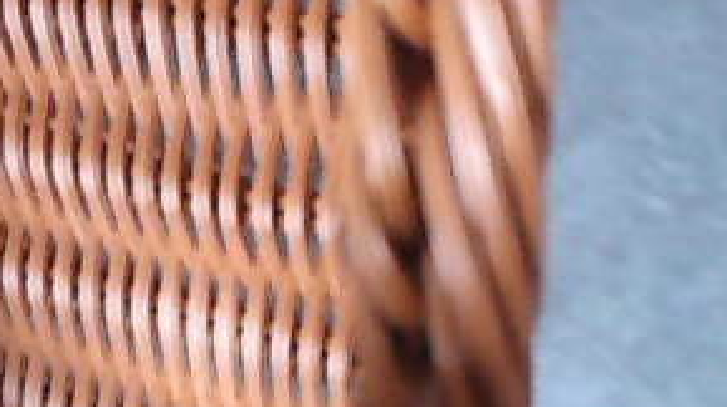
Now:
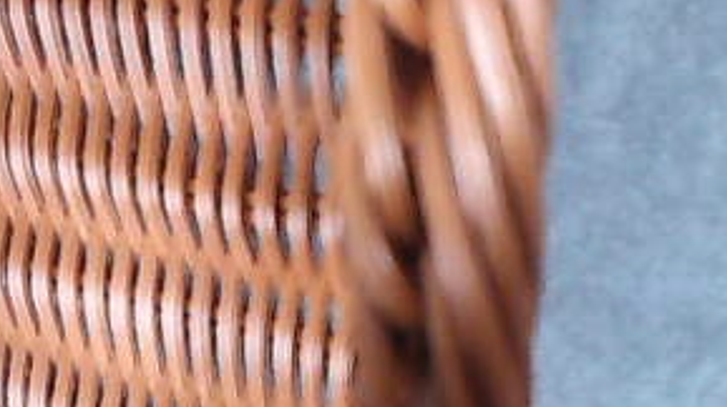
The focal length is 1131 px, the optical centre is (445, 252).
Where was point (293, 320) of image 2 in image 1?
moved
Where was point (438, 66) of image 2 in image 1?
moved
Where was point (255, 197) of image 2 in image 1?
moved
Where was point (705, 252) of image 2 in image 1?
out of view
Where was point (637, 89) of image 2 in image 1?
out of view
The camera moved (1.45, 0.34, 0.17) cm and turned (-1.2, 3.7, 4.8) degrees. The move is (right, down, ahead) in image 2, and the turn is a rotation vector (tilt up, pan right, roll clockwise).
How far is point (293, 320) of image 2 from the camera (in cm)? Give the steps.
In image 1: it moved, so can't triangulate
Estimated depth ≈ 17.1 cm
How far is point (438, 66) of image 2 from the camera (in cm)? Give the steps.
In image 1: it moved, so can't triangulate
Estimated depth ≈ 8.3 cm
